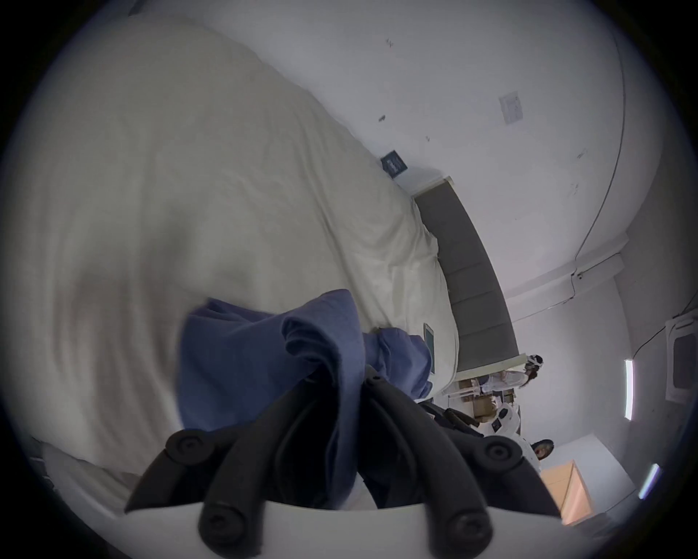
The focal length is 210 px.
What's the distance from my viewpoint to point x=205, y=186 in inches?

7.8 inches

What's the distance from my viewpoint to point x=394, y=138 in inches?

38.6 inches

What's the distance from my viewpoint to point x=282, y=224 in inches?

11.3 inches

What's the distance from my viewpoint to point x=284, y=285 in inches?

10.2 inches

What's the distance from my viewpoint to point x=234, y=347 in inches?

5.9 inches

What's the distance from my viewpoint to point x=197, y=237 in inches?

7.0 inches

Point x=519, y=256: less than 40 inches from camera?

no

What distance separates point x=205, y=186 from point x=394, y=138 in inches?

44.7 inches

